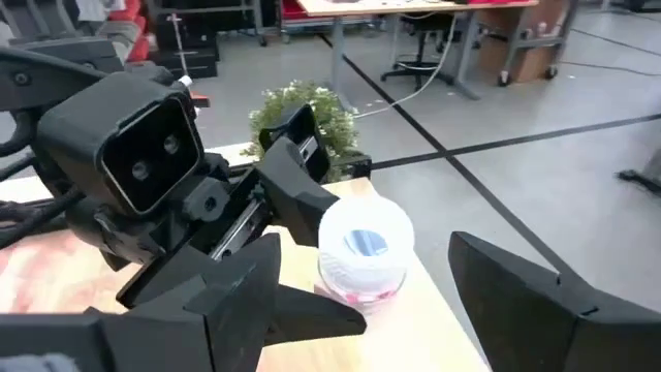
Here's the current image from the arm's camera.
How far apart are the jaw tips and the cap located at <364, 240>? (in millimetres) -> ~2 millimetres.
